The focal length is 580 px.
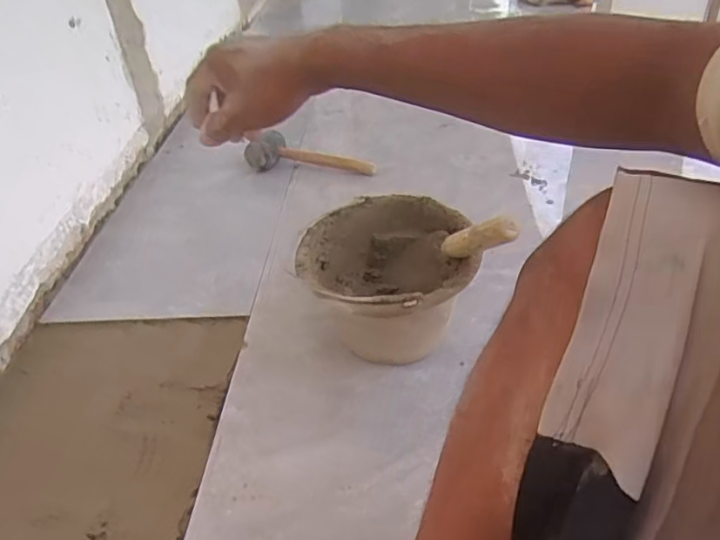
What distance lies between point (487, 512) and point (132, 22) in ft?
4.399

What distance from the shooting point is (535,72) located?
36.2cm

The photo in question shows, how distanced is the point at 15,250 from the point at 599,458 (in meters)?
0.951

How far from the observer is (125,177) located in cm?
133.4

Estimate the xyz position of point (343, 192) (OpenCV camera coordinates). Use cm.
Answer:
(-3.5, -16.9, 126.9)

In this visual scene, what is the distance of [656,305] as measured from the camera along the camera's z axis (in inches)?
10.80

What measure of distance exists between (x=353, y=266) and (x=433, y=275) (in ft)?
0.458

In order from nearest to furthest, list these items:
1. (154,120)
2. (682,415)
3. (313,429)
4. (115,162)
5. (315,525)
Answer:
(682,415) < (315,525) < (313,429) < (115,162) < (154,120)

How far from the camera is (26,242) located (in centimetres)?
98.4

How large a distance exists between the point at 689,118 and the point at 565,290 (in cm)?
14.1

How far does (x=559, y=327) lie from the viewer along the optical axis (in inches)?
12.71

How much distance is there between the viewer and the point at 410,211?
2.929 feet

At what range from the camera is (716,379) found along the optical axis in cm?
27.5

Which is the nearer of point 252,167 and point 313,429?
point 313,429

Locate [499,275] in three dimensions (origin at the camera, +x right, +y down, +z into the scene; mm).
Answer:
(242, 10, 1001)

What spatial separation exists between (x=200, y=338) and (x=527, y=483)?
694 mm

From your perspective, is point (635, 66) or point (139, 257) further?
point (139, 257)

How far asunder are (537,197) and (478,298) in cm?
34.7

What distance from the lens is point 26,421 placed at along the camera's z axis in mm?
861

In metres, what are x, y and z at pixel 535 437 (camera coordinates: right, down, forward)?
(0.101, 0.096, 0.328)

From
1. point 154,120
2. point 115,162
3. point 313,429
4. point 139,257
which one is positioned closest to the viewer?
point 313,429

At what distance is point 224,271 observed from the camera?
1090mm

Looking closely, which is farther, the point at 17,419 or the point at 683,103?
the point at 17,419
